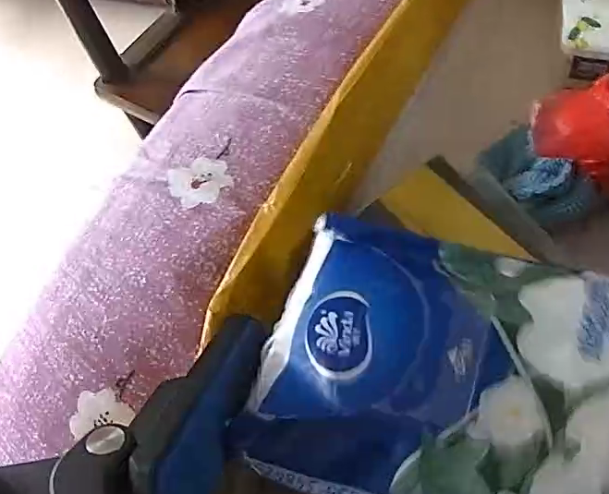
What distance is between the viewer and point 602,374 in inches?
3.54

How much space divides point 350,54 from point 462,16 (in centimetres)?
4.5

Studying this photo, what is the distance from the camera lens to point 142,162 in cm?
20.3

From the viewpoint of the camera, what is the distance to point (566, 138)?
0.127 meters

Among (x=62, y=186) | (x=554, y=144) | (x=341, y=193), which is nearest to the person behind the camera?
(x=554, y=144)

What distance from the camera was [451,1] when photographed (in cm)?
18.2

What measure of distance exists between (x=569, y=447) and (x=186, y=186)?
141 mm

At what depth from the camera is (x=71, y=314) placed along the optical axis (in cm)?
17.3

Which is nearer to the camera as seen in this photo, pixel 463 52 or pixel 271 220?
pixel 271 220

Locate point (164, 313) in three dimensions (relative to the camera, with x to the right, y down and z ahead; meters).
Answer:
(-0.042, 0.020, 0.164)

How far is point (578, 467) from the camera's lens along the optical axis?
86mm

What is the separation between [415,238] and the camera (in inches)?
4.32

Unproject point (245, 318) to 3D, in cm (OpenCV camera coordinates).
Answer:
(-1.3, 1.5, 11.9)

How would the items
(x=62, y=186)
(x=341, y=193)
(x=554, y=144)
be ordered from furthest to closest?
1. (x=62, y=186)
2. (x=341, y=193)
3. (x=554, y=144)

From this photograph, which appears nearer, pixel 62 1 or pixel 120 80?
pixel 62 1

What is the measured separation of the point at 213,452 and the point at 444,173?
3.61 inches

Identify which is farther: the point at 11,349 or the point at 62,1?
the point at 62,1

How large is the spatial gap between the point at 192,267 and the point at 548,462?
4.49 inches

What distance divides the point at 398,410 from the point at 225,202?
10.0 cm

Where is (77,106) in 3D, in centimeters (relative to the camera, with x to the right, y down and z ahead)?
(-62.7, -34.3, 141.1)

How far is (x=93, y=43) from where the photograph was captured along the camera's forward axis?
61.7cm

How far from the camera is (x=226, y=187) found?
0.181 metres

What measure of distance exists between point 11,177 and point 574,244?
59.46 inches
